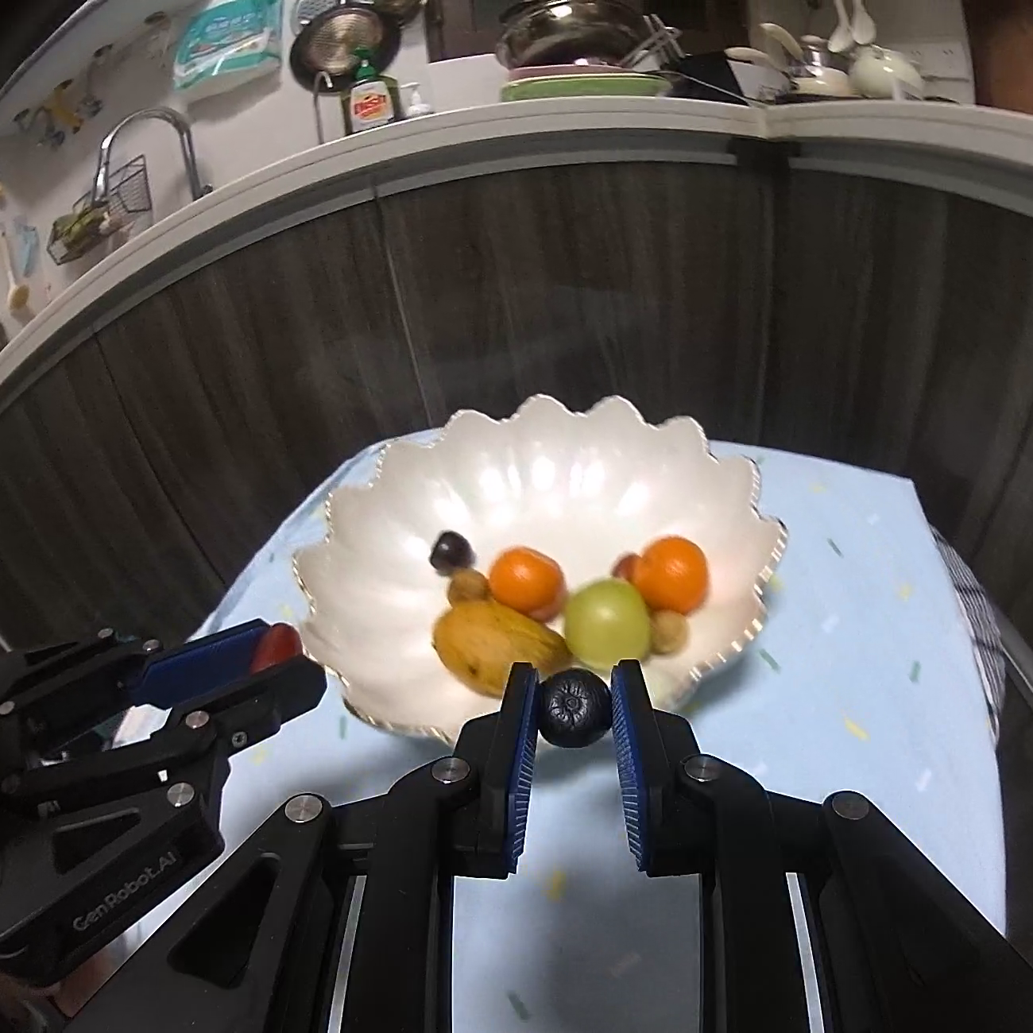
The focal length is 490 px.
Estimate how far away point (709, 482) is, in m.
0.310
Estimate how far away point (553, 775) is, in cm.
22.7
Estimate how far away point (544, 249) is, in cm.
44.8
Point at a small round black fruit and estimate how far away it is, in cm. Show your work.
Pixel: (573, 708)
Edges: (574, 668), (574, 748)
Span in pixels = 748 - 668 = 80 px
Physical span ≈ 2.0 cm
Distance from the camera = focal length * physical span / span in pixels = 490 * 2.0 / 80 = 12.2 cm
